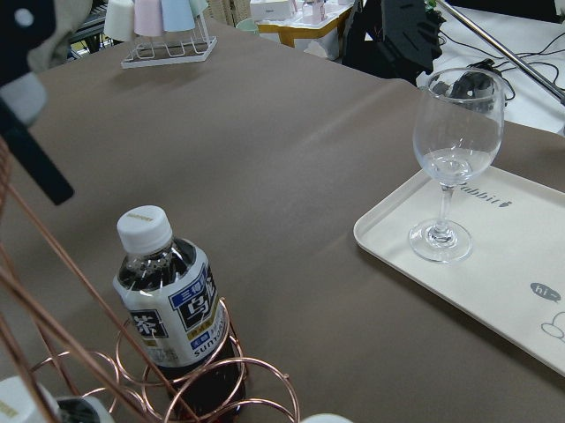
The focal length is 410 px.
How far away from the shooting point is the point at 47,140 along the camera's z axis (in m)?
0.811

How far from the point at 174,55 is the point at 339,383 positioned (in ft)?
3.058

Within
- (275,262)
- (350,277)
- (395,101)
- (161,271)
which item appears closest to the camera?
(161,271)

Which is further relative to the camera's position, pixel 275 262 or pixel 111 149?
pixel 111 149

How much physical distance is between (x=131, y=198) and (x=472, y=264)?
485mm

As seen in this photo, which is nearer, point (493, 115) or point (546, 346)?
point (493, 115)

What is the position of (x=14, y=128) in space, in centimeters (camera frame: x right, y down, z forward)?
(-8.0, -2.4, 12.0)

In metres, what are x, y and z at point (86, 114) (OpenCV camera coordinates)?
(-0.424, -0.207, 0.876)

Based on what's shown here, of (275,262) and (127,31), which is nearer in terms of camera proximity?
(275,262)

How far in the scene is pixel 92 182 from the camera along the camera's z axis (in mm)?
676

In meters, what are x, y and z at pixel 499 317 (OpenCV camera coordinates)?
(0.209, 0.104, 0.395)

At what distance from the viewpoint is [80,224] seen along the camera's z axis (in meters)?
0.601

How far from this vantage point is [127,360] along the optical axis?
16.52 inches

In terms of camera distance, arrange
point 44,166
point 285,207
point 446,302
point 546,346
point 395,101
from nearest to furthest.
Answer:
point 44,166, point 546,346, point 446,302, point 285,207, point 395,101

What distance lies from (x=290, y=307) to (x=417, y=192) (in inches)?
9.36

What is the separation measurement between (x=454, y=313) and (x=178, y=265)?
0.937 feet

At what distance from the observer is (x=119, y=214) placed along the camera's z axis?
604mm

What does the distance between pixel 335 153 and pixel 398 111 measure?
0.156 m

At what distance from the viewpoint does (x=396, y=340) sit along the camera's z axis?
0.395 m

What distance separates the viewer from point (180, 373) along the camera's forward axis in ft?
0.981

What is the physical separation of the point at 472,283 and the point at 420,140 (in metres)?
0.167

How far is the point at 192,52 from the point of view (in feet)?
3.403

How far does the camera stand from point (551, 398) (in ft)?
1.103
